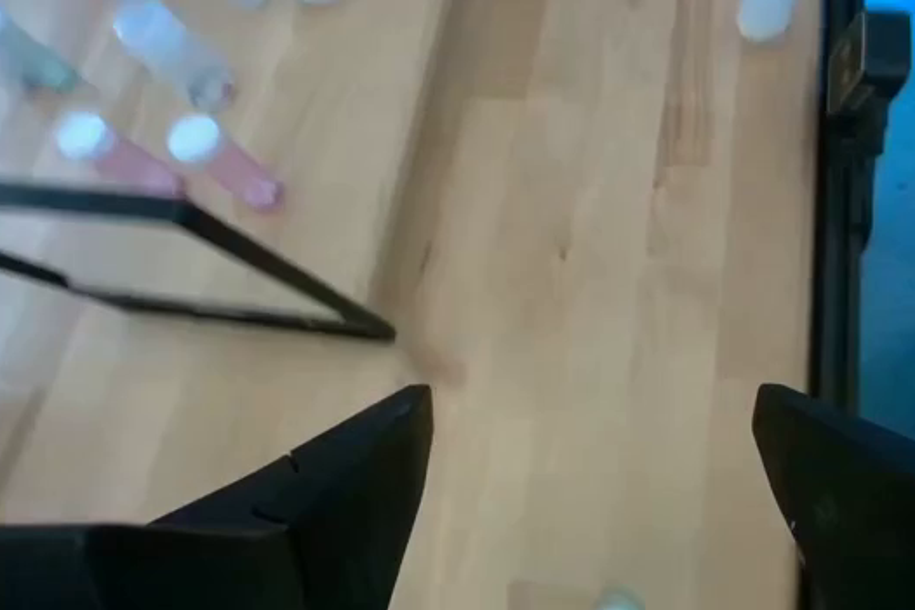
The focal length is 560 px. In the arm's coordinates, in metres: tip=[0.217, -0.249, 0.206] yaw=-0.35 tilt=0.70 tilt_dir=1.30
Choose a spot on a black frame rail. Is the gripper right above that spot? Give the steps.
Black frame rail: pixel (2, 197)
Where the gripper would land: (587, 485)
Offset right in the image ≈ -0.199 m
Offset up in the image ≈ 0.086 m
Image right, in the arm's axes = (cos(yaw), sin(yaw)) = (cos(-0.35), sin(-0.35)) = (0.939, -0.343)
Image up, in the arm's axes = (-sin(yaw), cos(yaw)) = (0.343, 0.939)
Move = offset right · image right + offset up · image up = -0.199 · (0.939, -0.343) + 0.086 · (0.343, 0.939) = (-0.157, 0.149) m
Target = tip + move = (0.217, -0.249) + (-0.157, 0.149) = (0.060, -0.100) m
Distance to move = √((-0.157)² + 0.149²) = 0.216 m
Lined up (within 0.02 m)? 0.216 ≥ 0.02, so no
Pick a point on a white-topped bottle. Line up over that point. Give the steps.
White-topped bottle: pixel (204, 148)
Where the gripper would land: (587, 485)
Offset right in the image ≈ -0.187 m
Offset up in the image ≈ 0.157 m
Image right, in the arm's axes = (cos(yaw), sin(yaw)) = (cos(-0.35), sin(-0.35)) = (0.939, -0.343)
Image up, in the arm's axes = (-sin(yaw), cos(yaw)) = (0.343, 0.939)
Move = offset right · image right + offset up · image up = -0.187 · (0.939, -0.343) + 0.157 · (0.343, 0.939) = (-0.122, 0.212) m
Target = tip + move = (0.217, -0.249) + (-0.122, 0.212) = (0.095, -0.037) m
Distance to move = √((-0.122)² + 0.212²) = 0.245 m
Lined up before moving (within 0.02 m)? 0.245 ≥ 0.02, so no
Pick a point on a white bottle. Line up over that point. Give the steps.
White bottle: pixel (157, 37)
Where the gripper would land: (587, 485)
Offset right in the image ≈ -0.236 m
Offset up in the image ≈ 0.239 m
Image right, in the arm's axes = (cos(yaw), sin(yaw)) = (cos(-0.35), sin(-0.35)) = (0.939, -0.343)
Image up, in the arm's axes = (-sin(yaw), cos(yaw)) = (0.343, 0.939)
Move = offset right · image right + offset up · image up = -0.236 · (0.939, -0.343) + 0.239 · (0.343, 0.939) = (-0.140, 0.305) m
Target = tip + move = (0.217, -0.249) + (-0.140, 0.305) = (0.077, 0.056) m
Distance to move = √((-0.140)² + 0.305²) = 0.336 m
Lined up before moving (within 0.02 m)? 0.336 ≥ 0.02, so no
